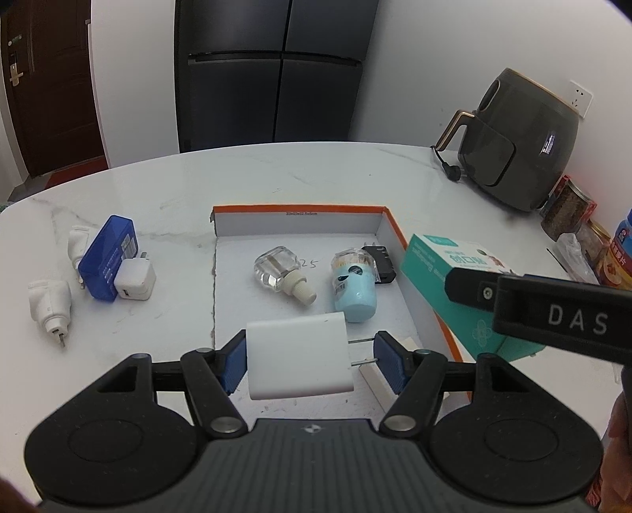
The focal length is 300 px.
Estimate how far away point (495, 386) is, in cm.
7.8
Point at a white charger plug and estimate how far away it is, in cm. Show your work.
Pixel: (298, 355)
Edge pixels: (293, 318), (302, 397)
Size in the image = √((302 − 293)² + (397 − 318)²) = 80 px
Real size ≈ 3.7 cm
Distance from the camera = focal length × real size / size in the image = 300 × 3.7 / 80 = 13.9 cm
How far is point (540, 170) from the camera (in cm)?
47.6
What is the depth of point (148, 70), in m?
0.809
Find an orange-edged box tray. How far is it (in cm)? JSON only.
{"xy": [300, 209], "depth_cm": 36.5}
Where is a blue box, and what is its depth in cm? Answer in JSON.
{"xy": [107, 257], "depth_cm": 25.5}
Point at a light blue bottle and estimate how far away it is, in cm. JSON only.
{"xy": [354, 290], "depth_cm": 29.1}
